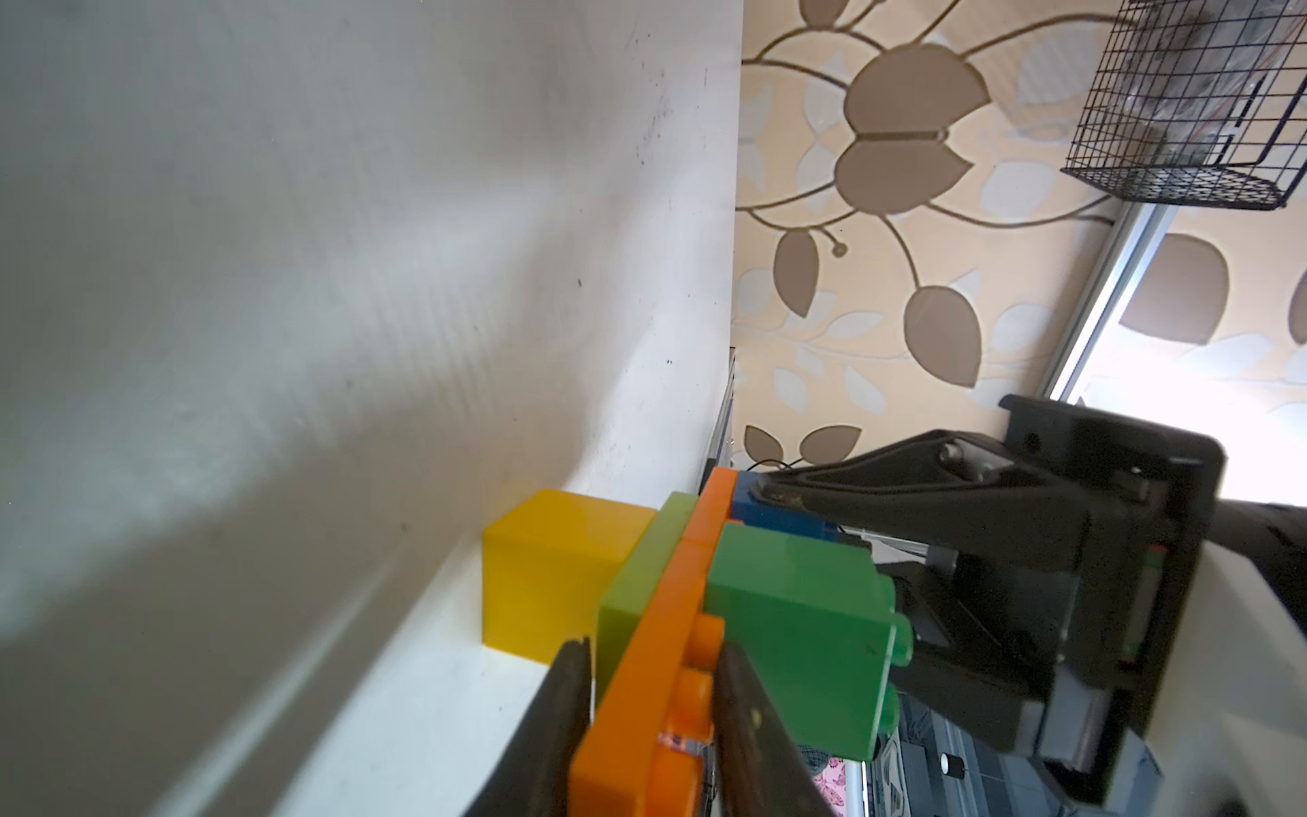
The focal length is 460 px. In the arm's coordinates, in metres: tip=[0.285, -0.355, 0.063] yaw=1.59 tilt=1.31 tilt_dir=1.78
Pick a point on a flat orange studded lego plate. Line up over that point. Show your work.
Flat orange studded lego plate: at (679, 587)
Going straight down, the gripper lands at: (453, 620)
Gap right in the image ≈ 0.004 m
Gap up in the image ≈ 0.016 m
Image right, in the arm's axes = (cos(yaw), sin(yaw)) = (cos(1.59), sin(1.59)) = (-0.019, 1.000)
Image up, in the arm's axes = (-sin(yaw), cos(yaw)) = (-1.000, -0.019)
Move = gap right · image right + gap up · image up = 0.004 · (-0.019, 1.000) + 0.016 · (-1.000, -0.019) = (-0.016, 0.004) m
Target = tip + move = (0.285, -0.355) + (-0.016, 0.004) = (0.269, -0.351) m
Distance to move = √((-0.016)² + 0.004²) = 0.016 m
Lined up already (within 0.02 m)? 0.016 < 0.02, so yes
